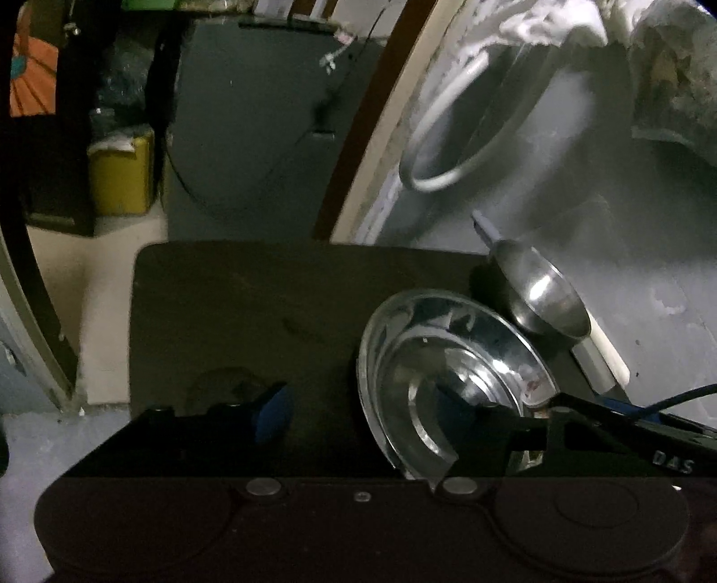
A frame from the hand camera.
distance camera the spot at (575, 123)
Use a full sentence. The spot at (575, 123) has a depth from the camera of 0.352 meters.
How much distance lies between the spot at (209, 292) and the spot at (575, 123), point to point? Use a full sentence. The spot at (209, 292) and the spot at (575, 123) sit about 0.492 meters from each other.
Who is nearer to the camera, the spot at (540, 319) or the spot at (611, 378)? Use a full sentence. Between the spot at (540, 319) and the spot at (611, 378), the one closer to the camera is the spot at (540, 319).
Say which is more distant from the camera: the spot at (209, 292) or the spot at (447, 143). Use a full sentence. Of the spot at (209, 292) and the spot at (447, 143), the one farther from the camera is the spot at (447, 143).
How far is the spot at (266, 144) from me, looking through this camera? Use a full sentence. The distance between the lens and the spot at (266, 144) is 0.749 meters.
Depth estimate for the spot at (509, 332), please. Use a full sentence. The depth at the spot at (509, 332) is 0.231 meters.
